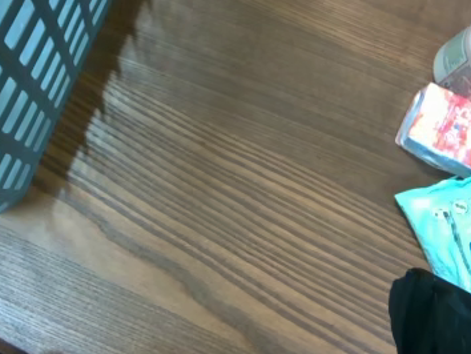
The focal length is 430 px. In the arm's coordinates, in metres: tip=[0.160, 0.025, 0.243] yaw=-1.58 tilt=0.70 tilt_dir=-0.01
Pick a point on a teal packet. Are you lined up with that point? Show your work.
Teal packet: pixel (457, 212)
Going straight down, the gripper lands at: (190, 260)
Gap right in the picture ≈ 0.204 m
Gap up in the picture ≈ 0.038 m
Picture right, in the arm's axes = (cos(yaw), sin(yaw)) = (cos(-1.58), sin(-1.58)) = (-0.009, -1.000)
Picture up, in the arm's axes = (-sin(yaw), cos(yaw)) = (1.000, -0.009)
Move = gap right × picture right + gap up × picture up = 0.204 × (-0.009, -1.000) + 0.038 × (1.000, -0.009) = (0.036, -0.204) m
Goal = tip + move = (0.160, 0.025) + (0.036, -0.204) = (0.196, -0.179) m
Distance to move = √(0.036² + (-0.204)²) = 0.207 m
Lined up (within 0.02 m)? 0.207 ≥ 0.02, so no
